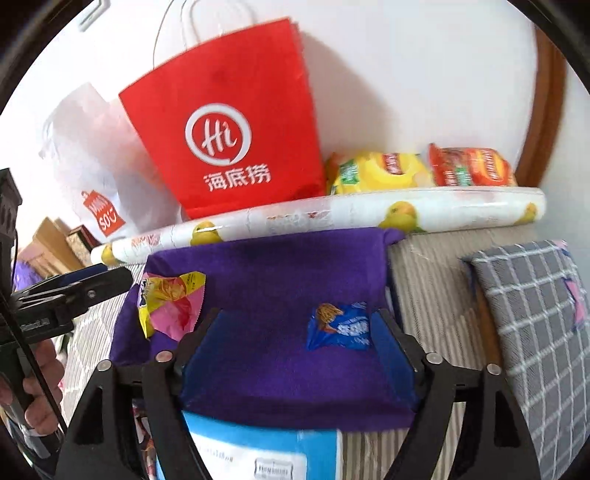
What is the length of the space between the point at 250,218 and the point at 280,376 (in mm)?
181

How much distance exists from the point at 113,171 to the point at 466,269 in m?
0.494

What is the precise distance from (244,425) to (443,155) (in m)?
0.433

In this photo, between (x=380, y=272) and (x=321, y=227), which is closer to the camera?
(x=380, y=272)

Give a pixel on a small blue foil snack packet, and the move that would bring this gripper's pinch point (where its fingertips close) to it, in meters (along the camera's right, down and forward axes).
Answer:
(337, 326), offset (0.035, 0.035, 0.075)

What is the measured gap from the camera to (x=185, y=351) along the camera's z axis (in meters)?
0.073

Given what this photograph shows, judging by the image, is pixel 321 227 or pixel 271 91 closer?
pixel 271 91

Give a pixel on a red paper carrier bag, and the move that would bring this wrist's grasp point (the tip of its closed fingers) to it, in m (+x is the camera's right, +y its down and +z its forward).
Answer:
(229,122), offset (-0.080, -0.180, 0.087)

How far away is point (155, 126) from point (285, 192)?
0.648 ft

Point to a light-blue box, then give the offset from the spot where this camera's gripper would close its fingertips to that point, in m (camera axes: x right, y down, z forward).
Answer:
(257, 443), offset (-0.030, 0.098, -0.014)

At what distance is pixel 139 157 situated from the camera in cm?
26.9

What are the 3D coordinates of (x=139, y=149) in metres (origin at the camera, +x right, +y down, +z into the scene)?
(-0.254, -0.160, 0.268)

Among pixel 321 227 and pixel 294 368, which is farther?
pixel 321 227

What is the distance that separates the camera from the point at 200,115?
0.674 feet

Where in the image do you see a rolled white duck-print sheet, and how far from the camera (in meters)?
(332, 212), 0.256 meters

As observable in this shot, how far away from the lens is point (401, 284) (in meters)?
0.242

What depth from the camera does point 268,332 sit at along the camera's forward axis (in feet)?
0.752

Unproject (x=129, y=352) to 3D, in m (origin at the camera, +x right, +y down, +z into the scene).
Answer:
(-0.215, 0.129, 0.207)

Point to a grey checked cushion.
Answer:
(534, 314)

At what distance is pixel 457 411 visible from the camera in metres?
0.136

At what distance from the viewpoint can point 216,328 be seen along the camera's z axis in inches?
3.74

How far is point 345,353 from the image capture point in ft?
0.653
